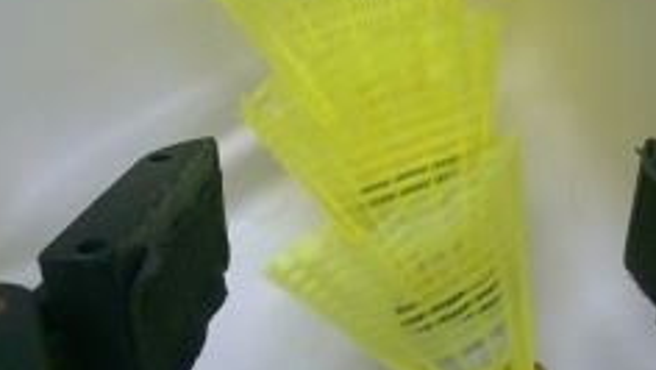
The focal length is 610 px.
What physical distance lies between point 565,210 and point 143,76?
5.48 inches

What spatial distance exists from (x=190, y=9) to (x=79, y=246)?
0.14 meters

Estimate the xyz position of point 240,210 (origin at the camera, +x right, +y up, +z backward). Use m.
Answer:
(-0.027, -0.008, -0.191)

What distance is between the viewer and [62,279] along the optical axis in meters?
0.08

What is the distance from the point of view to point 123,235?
8.0cm

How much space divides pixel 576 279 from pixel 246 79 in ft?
0.40

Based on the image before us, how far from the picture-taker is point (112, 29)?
0.651ft

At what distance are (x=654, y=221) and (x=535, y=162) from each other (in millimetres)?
86

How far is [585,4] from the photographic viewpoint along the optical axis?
181 mm

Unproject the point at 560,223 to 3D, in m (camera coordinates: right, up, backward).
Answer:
(0.070, -0.012, -0.175)

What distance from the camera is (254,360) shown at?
183 mm

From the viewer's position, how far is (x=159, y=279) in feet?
0.27

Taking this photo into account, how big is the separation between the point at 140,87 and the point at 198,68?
0.063 feet

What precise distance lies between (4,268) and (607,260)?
187 millimetres

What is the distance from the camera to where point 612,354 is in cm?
16.5

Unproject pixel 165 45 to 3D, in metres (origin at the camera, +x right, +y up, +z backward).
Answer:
(-0.052, 0.045, -0.202)

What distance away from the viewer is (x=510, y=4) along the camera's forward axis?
0.610 ft

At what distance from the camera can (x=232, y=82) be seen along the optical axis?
20.3 cm
